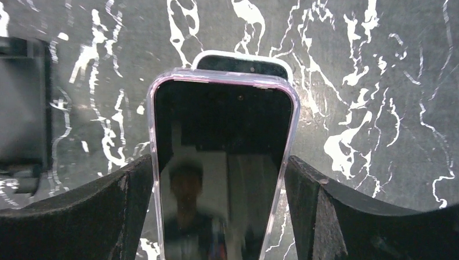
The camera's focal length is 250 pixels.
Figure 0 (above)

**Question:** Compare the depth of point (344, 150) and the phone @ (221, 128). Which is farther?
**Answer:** Point (344, 150) is the more distant one.

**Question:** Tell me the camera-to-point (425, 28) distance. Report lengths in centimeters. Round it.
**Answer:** 20 cm from the camera.

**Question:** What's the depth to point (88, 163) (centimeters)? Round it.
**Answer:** Somewhere near 22 cm.

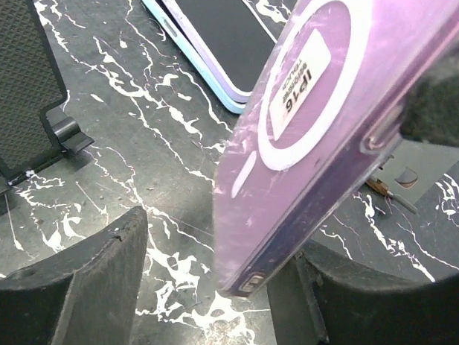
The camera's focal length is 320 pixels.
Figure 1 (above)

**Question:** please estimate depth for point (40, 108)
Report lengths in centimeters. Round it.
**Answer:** Its depth is about 17 cm.

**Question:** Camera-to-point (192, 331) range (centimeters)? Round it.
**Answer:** About 20 cm.

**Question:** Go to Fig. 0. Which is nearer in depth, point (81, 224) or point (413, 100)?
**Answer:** That would be point (81, 224).

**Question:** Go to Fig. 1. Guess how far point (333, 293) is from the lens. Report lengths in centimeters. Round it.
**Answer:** Roughly 7 cm.

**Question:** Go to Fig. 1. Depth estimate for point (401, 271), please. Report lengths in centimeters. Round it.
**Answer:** It's roughly 28 cm from the lens.

